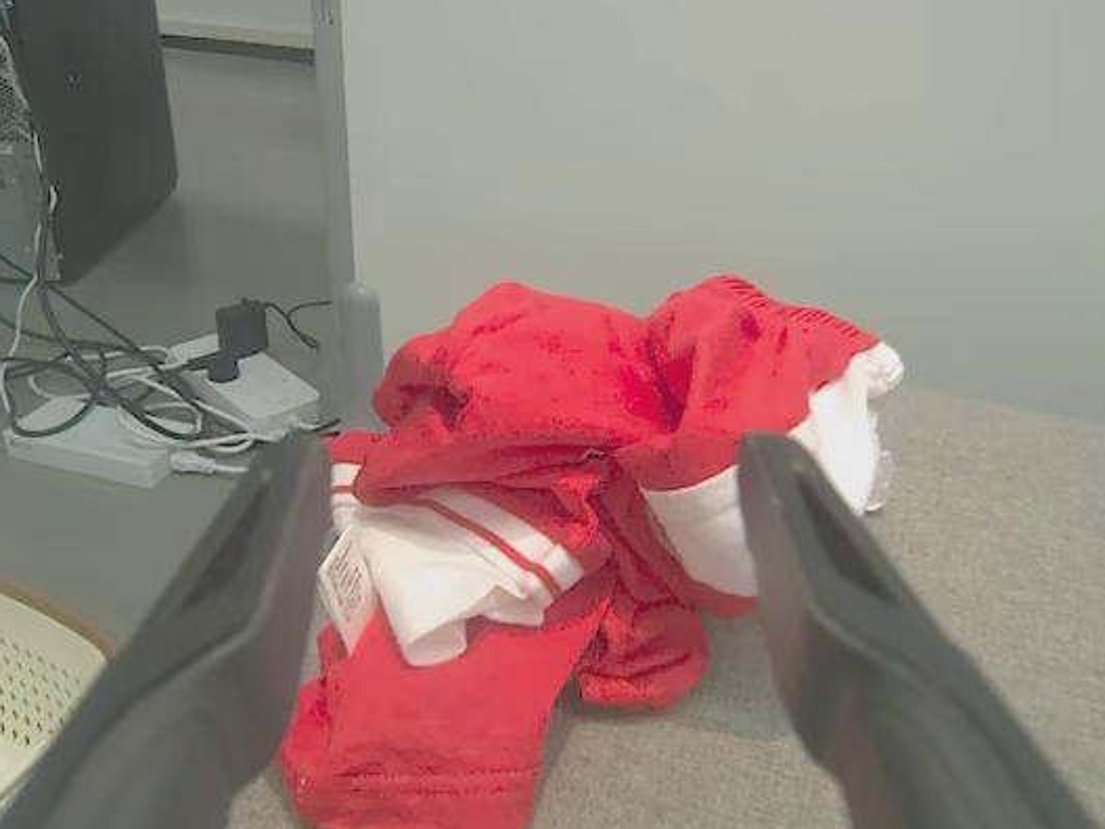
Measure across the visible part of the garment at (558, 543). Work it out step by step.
True span ≈ 14.0 cm
Endpoints: (387, 372), (696, 682)
Span in pixels = sqrt((696 - 387)^2 + (682 - 372)^2) = 438 px
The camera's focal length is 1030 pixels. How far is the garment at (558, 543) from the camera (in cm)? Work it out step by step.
Distance from the camera = focal length * true span / span in pixels = 1030 * 14.0 / 438 = 32.9 cm
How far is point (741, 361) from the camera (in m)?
0.312
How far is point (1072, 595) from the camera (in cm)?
37.2
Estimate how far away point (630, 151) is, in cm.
81.9
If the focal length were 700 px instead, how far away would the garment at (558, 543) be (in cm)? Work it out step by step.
Distance from the camera = focal length * true span / span in pixels = 700 * 14.0 / 438 = 22.4 cm
